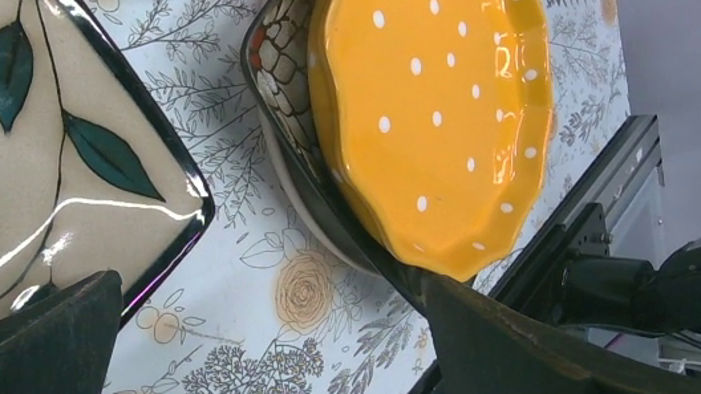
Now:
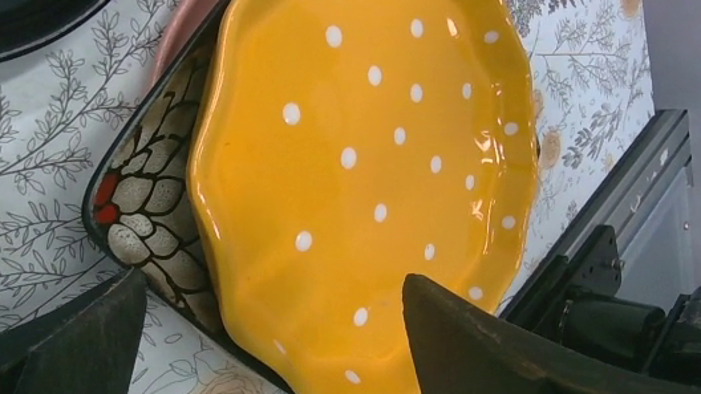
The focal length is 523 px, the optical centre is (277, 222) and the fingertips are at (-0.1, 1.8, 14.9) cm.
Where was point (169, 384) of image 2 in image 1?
[263, 251]
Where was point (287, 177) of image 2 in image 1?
[374, 68]
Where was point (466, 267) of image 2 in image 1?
[498, 186]
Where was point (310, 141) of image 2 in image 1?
[390, 45]
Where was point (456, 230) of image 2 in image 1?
[490, 151]
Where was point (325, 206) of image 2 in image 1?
[399, 100]
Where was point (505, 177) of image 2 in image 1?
[526, 114]
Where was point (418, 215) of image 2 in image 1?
[463, 130]
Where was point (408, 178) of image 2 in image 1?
[456, 96]
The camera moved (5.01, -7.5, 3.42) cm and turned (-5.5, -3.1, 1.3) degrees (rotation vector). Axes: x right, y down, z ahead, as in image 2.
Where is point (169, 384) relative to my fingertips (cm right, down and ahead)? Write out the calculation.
In image 1: (263, 251)
Lens distortion: small
Corrected for the turn = (263, 251) rotated by (5.5, 3.1, -1.3) degrees = (291, 201)
Parallax in y = 201 − 384 = -183 px
Pixels from centre = 201 − 222 = -21 px
Depth = (focal length × move down − pixels from centre × move ahead) ÷ parallax = (523 × (-7.5) − (-21) × 3.42) ÷ (-183) = (-3922.5 − (-71.82)) ÷ (-183) = -3850.68 ÷ (-183) = 21.0 cm
Right of the camera = (x − centre x) × depth ÷ focal length = (169 − 277) × 21.0 ÷ 523 = -4.3 cm
Down from the camera = (y − centre y) × depth ÷ focal length = (384 − 222) × 21.0 ÷ 523 = 6.5 cm
From the fingertips = (right, down, depth) − fingertips = (-4.3, 6.5, 21.0) − (-0.1, 1.8, 14.9) = (-4.2, 4.7, 6.1) cm
If I closed now, would that point be between the fingertips? no
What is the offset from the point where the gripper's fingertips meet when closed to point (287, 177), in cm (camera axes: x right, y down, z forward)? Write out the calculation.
In image 1: (374, 68)
Lens distortion: small
Corrected for the turn = (374, 68) rotated by (5.5, 3.1, -1.3) degrees = (403, 7)
Parallax in y = 7 − 177 = -170 px
Pixels from centre = 7 − 222 = -215 px
Depth = (focal length × move down − pixels from centre × move ahead) ÷ parallax = (523 × (-7.5) − (-215) × 3.42) ÷ (-170) = (-3922.5 − (-735.3)) ÷ (-170) = -3187.2 ÷ (-170) = 18.7 cm
Right of the camera = (x − centre x) × depth ÷ focal length = (287 − 277) × 18.7 ÷ 523 = 0.4 cm
Down from the camera = (y − centre y) × depth ÷ focal length = (177 − 222) × 18.7 ÷ 523 = -1.6 cm
From the fingertips = (right, down, depth) − fingertips = (0.4, -1.6, 18.7) − (-0.1, 1.8, 14.9) = (0.5, -3.4, 3.8) cm
If I closed now, would that point be between the fingertips? no
